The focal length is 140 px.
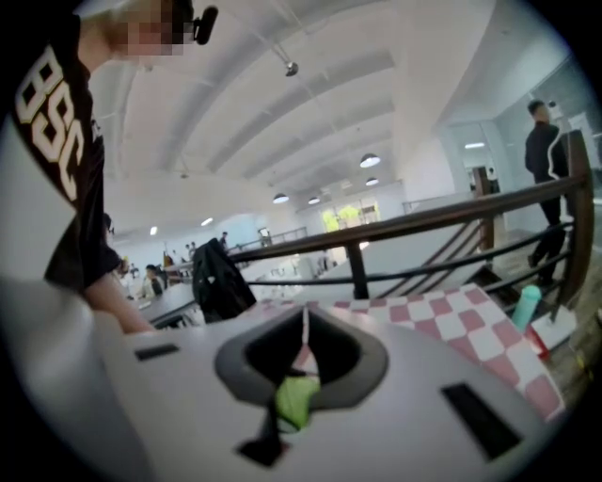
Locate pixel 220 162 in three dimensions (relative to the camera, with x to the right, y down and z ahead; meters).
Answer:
(-2.548, -2.302, 3.681)

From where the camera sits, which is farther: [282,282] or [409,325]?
[282,282]

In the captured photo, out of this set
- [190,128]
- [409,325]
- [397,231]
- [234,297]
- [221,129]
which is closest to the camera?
[409,325]

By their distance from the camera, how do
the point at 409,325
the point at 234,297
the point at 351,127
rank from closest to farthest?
the point at 409,325, the point at 234,297, the point at 351,127

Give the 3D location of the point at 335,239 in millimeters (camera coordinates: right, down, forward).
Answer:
(133, 8, 593)

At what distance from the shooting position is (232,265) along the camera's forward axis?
2.480 feet

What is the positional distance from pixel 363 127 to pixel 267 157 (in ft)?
10.399

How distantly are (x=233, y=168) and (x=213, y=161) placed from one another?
2.335ft

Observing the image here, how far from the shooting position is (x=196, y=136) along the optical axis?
90.94 inches

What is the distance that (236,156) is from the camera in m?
3.692

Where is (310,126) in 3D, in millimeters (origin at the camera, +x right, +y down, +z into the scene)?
(190, -3037, 3302)

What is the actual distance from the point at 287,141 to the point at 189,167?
3.019 m

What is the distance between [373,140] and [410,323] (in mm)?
5564

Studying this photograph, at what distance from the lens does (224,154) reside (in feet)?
11.510

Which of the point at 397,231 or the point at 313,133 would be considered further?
the point at 313,133

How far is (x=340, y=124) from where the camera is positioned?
132.17 inches

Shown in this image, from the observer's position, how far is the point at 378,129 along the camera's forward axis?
3475 mm

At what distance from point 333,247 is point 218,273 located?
0.574 meters

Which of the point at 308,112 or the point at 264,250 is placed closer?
the point at 264,250

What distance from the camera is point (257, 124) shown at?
2.863 m

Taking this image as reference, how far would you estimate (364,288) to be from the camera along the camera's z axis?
22.77 inches

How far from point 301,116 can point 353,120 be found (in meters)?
1.513

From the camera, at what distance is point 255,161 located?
4.303 metres
